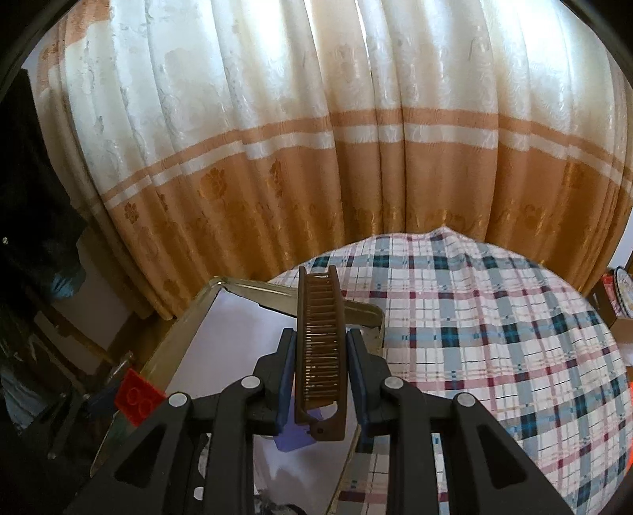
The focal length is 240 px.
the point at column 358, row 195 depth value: 489 mm
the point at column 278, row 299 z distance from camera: 257 mm
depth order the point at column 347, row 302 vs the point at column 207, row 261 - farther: the point at column 207, row 261
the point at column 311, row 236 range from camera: 633 mm
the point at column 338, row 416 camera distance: 87 mm
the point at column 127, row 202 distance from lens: 614 mm
